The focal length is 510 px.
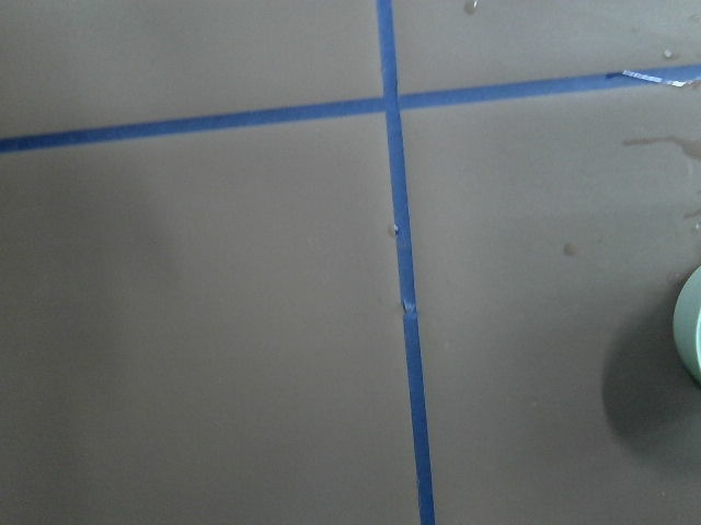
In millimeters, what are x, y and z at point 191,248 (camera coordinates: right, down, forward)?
(-107, -11, 342)

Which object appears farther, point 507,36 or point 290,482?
point 290,482

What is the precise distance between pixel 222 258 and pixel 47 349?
139mm

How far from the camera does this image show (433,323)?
1.108ft

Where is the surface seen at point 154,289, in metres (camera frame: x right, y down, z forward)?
(-0.133, 0.016, 0.345)

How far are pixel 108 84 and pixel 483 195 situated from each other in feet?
0.847

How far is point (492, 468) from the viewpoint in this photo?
1.120ft

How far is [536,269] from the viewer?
0.332 m

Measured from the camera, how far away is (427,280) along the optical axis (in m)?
0.336

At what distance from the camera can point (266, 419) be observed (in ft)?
1.137

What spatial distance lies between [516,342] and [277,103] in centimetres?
22.2

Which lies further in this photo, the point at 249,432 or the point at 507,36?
the point at 249,432

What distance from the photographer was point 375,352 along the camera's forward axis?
0.341 metres

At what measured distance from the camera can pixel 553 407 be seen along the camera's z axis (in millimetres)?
337

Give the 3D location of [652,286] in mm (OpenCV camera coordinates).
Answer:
(195, 13, 329)

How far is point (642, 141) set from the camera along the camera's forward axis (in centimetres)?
32.5

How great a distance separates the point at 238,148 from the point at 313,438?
20.1 cm

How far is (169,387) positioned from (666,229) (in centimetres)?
34.5

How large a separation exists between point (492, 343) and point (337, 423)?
0.382 ft

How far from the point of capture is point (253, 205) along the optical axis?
0.338 metres
